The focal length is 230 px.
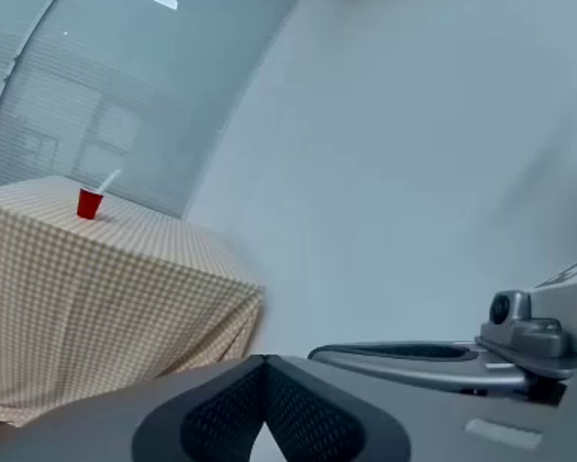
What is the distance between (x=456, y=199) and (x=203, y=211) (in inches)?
39.46

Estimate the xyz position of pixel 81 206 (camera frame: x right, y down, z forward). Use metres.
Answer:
(-0.518, -0.073, 0.442)

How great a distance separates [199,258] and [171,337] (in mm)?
239

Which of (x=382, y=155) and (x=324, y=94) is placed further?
(x=324, y=94)

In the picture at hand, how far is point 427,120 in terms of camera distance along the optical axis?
0.517 meters

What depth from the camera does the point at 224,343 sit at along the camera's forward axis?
2.059ft

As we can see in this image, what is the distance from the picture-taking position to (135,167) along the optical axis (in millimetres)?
896

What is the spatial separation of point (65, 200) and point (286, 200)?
0.699 m

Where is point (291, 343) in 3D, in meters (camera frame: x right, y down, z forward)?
(0.014, 0.327, 0.622)

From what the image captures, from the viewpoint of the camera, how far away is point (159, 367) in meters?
0.541

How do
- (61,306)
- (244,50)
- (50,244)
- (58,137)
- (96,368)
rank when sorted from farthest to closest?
1. (244,50)
2. (58,137)
3. (96,368)
4. (61,306)
5. (50,244)

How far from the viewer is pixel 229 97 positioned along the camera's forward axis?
1.035 m

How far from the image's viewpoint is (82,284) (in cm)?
39.1

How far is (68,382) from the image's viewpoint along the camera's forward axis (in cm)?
39.9

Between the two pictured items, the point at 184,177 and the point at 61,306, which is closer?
the point at 61,306

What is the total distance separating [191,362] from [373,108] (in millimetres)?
969

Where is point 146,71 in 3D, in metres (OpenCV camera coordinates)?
(-0.619, -0.744, 0.815)

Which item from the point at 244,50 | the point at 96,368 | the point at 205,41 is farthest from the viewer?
the point at 244,50

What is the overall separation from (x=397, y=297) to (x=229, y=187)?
0.819 metres

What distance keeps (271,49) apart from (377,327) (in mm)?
1337

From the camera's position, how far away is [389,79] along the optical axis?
600 mm

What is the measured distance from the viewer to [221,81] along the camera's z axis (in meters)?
0.996
